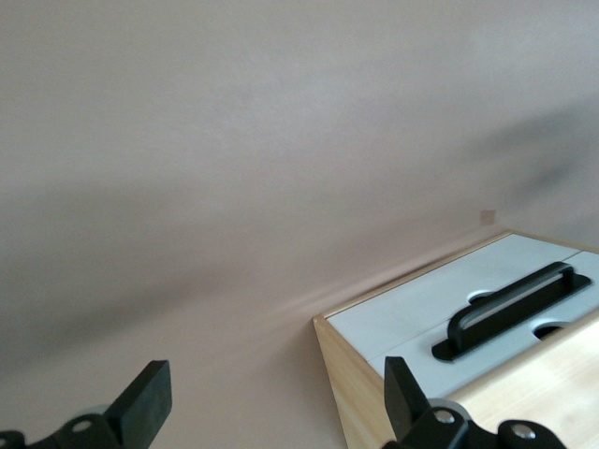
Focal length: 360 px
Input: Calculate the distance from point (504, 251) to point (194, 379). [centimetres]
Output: About 45.0 centimetres, straight-line.
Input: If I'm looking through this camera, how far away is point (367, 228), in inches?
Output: 18.6 inches or so.
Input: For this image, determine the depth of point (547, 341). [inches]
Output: 12.7 inches from the camera.
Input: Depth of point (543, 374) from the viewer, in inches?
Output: About 12.5 inches.
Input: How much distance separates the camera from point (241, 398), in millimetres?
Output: It's 454 millimetres away.
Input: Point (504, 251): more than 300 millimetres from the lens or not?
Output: yep
